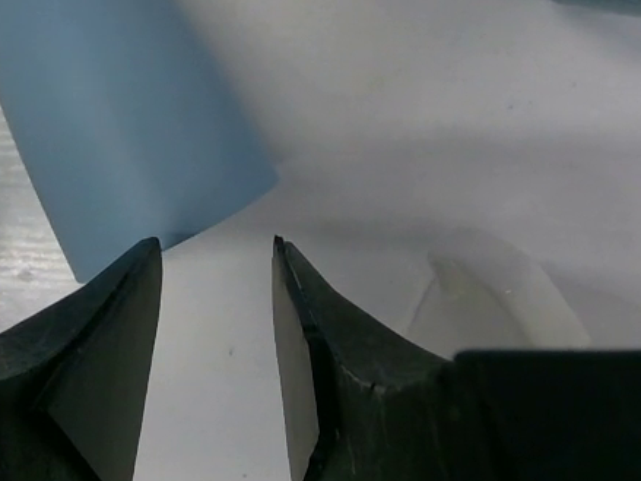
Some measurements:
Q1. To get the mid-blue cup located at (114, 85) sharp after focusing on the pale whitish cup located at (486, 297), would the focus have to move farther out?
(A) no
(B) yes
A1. (A)

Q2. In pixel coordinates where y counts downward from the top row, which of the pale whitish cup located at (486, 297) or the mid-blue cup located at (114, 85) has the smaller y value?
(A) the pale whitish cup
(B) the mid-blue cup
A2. (B)

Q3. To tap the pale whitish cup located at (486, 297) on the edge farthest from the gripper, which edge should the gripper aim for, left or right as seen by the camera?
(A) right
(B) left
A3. (A)

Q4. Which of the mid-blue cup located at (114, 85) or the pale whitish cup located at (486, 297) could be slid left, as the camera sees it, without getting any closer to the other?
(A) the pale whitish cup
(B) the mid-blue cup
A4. (B)

